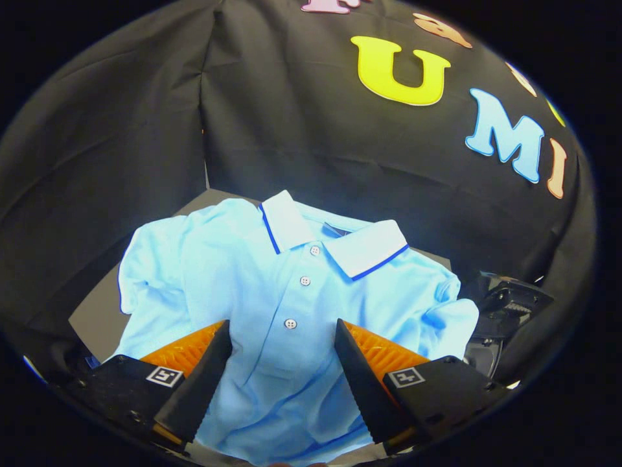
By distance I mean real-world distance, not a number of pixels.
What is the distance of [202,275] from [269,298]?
68mm

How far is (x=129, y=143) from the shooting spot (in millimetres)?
375

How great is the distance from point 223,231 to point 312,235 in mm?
104

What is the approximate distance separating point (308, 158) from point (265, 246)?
21.50 inches

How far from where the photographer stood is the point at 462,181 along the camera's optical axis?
0.577 metres

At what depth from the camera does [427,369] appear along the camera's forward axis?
0.064 metres

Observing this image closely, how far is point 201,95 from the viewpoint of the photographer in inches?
18.10

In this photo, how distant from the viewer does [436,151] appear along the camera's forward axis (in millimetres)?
558

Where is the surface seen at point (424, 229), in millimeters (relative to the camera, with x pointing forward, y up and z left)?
(743, 23, -444)

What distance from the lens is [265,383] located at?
0.368 feet

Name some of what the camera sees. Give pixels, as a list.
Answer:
- grey worktop (93,317)

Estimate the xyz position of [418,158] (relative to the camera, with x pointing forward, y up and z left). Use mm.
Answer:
(596, 283, -360)

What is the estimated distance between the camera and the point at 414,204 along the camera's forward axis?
0.699 metres

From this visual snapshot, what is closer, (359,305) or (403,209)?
(359,305)

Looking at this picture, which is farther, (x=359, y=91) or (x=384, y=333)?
(x=359, y=91)

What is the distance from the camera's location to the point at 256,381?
0.112 m

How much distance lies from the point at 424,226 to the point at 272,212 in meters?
0.675

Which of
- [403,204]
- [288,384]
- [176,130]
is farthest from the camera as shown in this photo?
[403,204]
